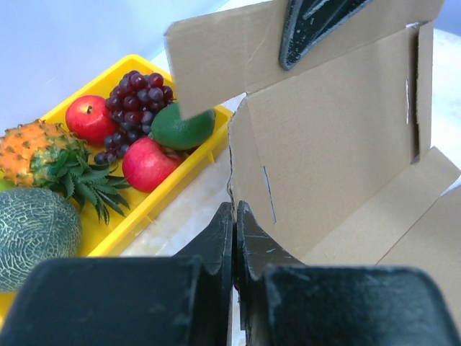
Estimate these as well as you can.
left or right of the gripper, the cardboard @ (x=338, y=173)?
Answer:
right
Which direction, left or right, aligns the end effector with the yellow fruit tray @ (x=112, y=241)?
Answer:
left
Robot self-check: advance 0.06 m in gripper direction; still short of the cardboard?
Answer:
Yes.
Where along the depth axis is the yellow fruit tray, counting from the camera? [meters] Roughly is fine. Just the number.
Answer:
0.33
